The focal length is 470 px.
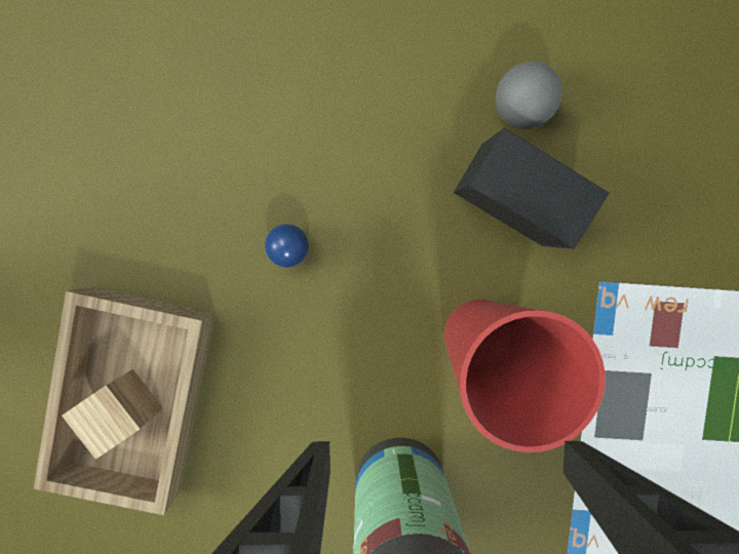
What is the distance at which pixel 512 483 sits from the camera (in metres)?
0.368

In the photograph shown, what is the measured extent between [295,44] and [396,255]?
16.7 centimetres

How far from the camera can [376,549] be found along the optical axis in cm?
24.7

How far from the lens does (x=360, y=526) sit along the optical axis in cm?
28.1

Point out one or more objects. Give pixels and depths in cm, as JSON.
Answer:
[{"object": "tray", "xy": [104, 359], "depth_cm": 35.0}, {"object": "ball", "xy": [286, 245], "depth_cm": 31.6}, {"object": "block", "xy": [113, 413], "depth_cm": 31.6}, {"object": "box", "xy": [531, 191], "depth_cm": 29.0}, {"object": "cup", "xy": [523, 373], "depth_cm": 31.6}]

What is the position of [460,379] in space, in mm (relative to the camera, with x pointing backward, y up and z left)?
(-242, -53, -47)

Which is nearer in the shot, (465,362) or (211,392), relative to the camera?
(465,362)

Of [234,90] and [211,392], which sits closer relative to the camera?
[234,90]

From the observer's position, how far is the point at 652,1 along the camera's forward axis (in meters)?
0.333

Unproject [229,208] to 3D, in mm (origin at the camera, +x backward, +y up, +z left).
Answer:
(-343, 50, 103)

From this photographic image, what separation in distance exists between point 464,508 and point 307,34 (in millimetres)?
376

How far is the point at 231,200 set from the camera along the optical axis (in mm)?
343

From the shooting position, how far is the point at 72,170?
339mm

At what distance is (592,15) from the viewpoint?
33.3cm

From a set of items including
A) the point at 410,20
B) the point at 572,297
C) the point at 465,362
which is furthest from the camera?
the point at 572,297

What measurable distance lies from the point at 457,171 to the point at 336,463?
24.1 cm

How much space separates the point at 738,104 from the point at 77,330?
50.1 centimetres

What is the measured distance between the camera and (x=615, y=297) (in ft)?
1.160
